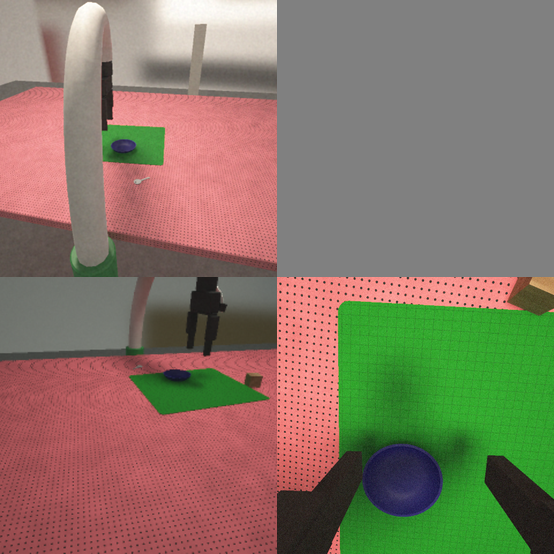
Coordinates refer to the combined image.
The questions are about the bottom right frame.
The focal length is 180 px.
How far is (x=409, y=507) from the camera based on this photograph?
22.8 cm

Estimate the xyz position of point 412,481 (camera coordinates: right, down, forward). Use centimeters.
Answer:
(-0.4, 8.4, 23.3)

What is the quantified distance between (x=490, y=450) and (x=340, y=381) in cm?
20.1

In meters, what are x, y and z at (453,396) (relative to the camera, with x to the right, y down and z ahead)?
(0.045, -0.022, 0.216)

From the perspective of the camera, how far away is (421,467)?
0.229 meters

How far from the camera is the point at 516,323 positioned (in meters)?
0.201

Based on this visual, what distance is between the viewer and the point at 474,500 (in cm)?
24.4

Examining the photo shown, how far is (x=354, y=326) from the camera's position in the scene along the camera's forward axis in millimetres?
198

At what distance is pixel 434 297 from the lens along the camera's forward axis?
0.196m

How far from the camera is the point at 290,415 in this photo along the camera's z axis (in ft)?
0.719

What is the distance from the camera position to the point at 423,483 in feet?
0.763

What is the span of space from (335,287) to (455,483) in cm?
27.0

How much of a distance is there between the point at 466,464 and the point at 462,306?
0.183 metres

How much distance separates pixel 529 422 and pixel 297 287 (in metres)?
0.303

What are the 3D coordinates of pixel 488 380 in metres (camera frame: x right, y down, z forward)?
(0.082, -0.039, 0.212)

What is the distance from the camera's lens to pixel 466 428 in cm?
22.4
